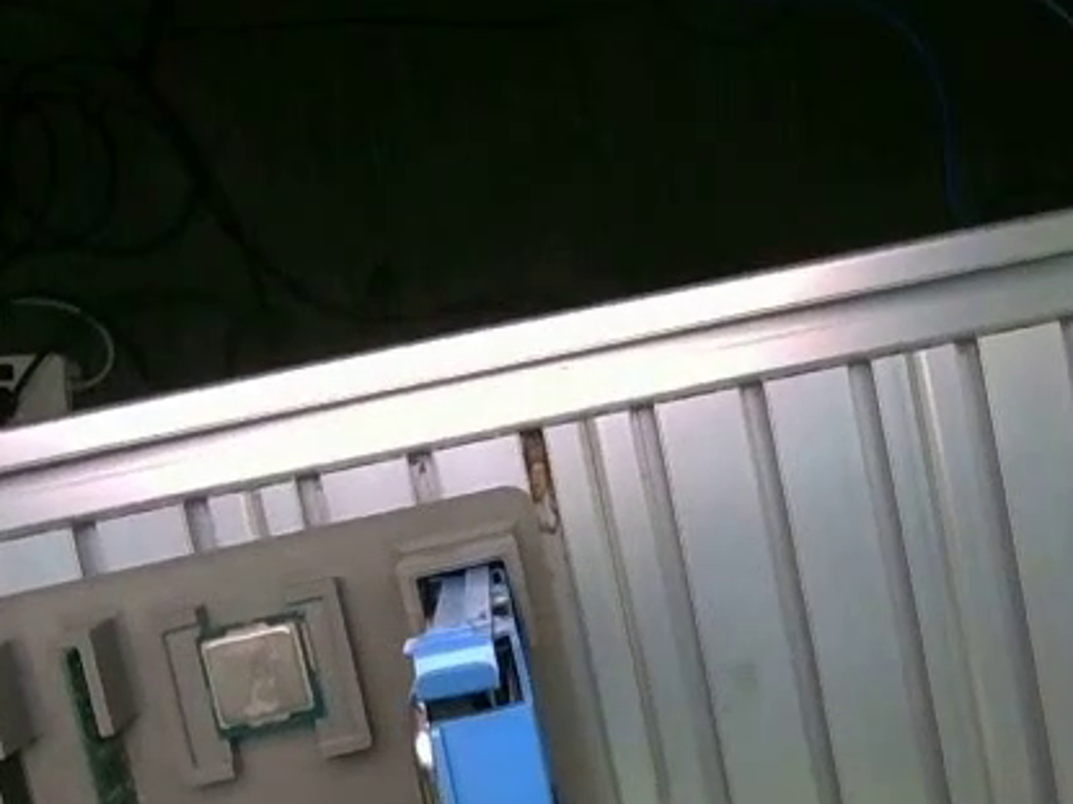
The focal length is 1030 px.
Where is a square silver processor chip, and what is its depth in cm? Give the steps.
Pixel: (257, 670)
Endpoints: (247, 627), (270, 725)
Size in pixels = √((270 - 247)² + (725 - 627)²) = 101 px
True size ≈ 3.4 cm
Depth = focal length × true size / size in pixels = 1030 × 3.4 / 101 = 34.7 cm
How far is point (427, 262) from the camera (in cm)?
119.4
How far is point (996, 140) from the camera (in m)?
1.220
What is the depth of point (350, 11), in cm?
117.7
